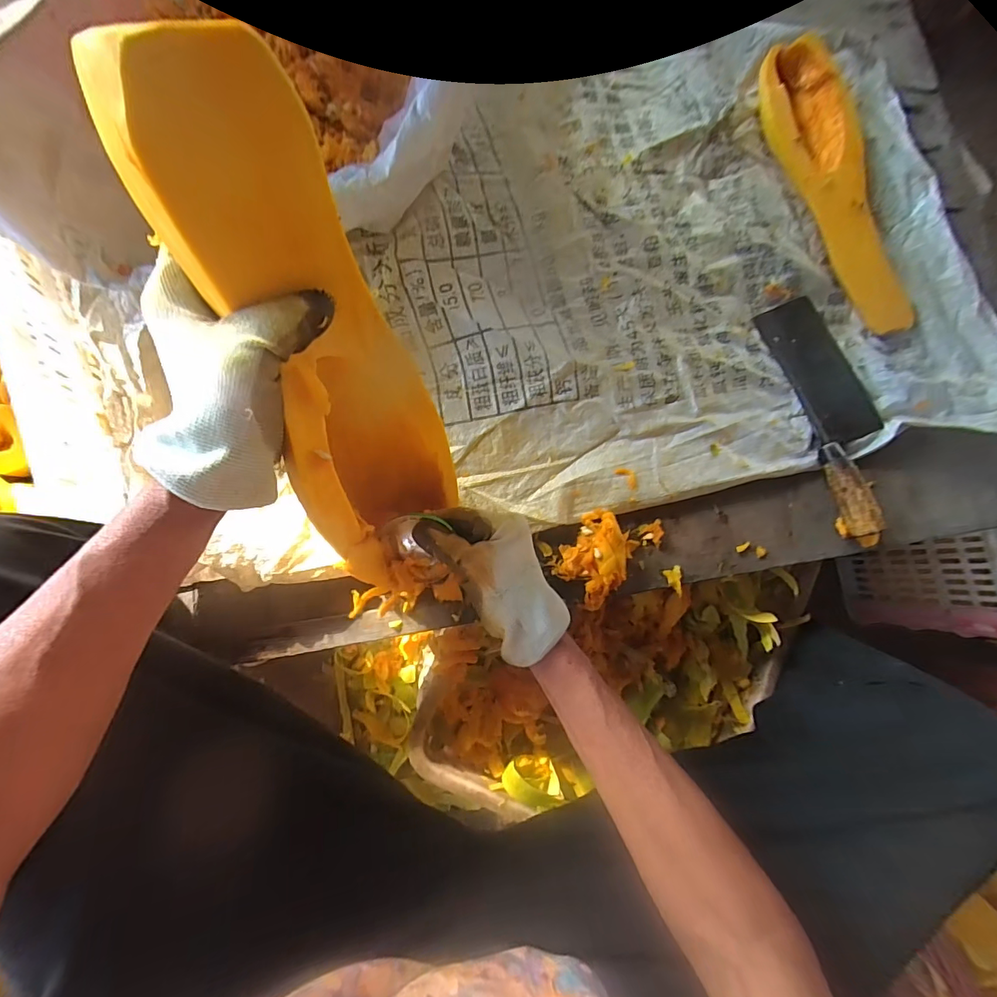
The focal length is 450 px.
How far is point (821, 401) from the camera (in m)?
0.45
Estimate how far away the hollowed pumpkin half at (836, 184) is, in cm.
46.9
